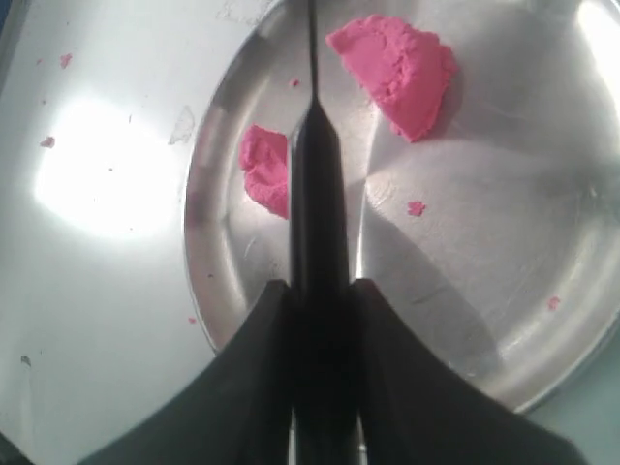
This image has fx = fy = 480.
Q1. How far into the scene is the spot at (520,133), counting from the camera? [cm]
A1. That's 21.6 cm.

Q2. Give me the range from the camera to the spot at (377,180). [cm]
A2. About 25.1 cm.

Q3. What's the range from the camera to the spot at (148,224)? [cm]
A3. I'd say 35.4 cm.

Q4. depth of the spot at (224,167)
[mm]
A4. Around 318 mm.

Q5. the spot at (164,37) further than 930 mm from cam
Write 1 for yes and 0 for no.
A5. 0

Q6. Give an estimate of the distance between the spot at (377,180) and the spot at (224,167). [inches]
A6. I get 4.5 in.

